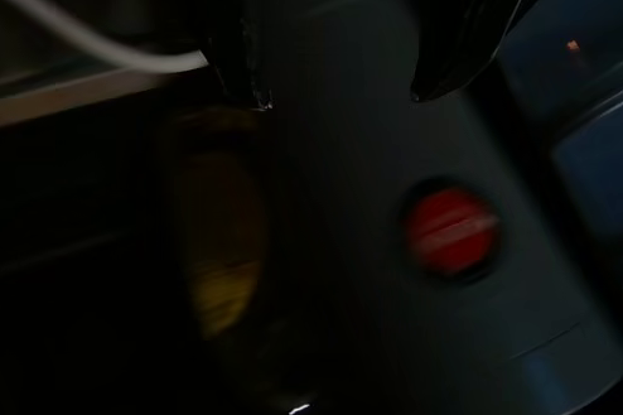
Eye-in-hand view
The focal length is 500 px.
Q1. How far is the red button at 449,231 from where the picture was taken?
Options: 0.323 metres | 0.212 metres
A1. 0.212 metres

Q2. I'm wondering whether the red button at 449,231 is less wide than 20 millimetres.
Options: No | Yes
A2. No

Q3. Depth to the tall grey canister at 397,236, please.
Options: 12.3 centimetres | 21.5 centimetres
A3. 21.5 centimetres

